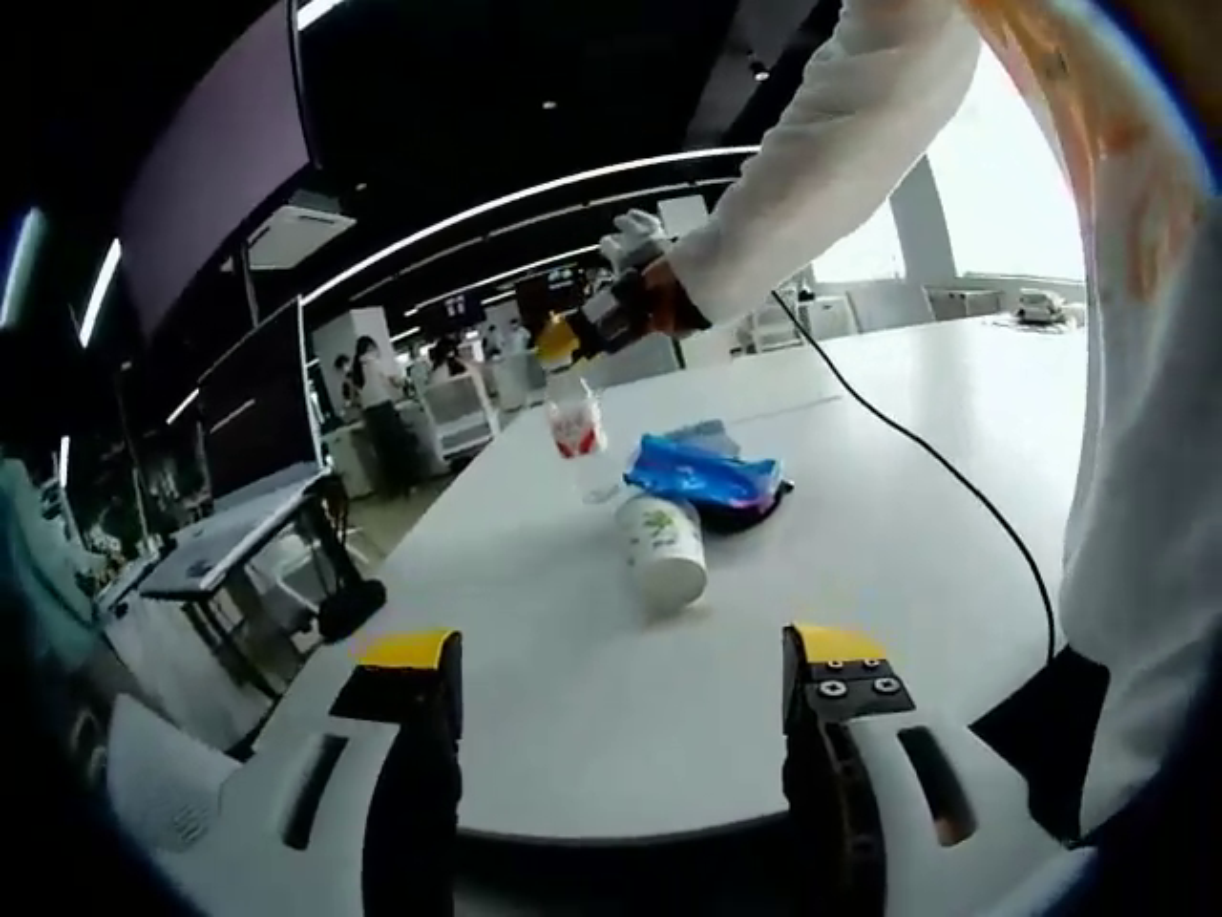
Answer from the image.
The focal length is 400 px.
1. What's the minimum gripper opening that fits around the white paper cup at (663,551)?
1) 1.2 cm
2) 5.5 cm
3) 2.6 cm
2) 5.5 cm
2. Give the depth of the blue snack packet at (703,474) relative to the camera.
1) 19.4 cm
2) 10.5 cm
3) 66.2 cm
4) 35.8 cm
4) 35.8 cm
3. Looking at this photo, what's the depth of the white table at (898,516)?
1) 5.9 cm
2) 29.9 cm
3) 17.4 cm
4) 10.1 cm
2) 29.9 cm
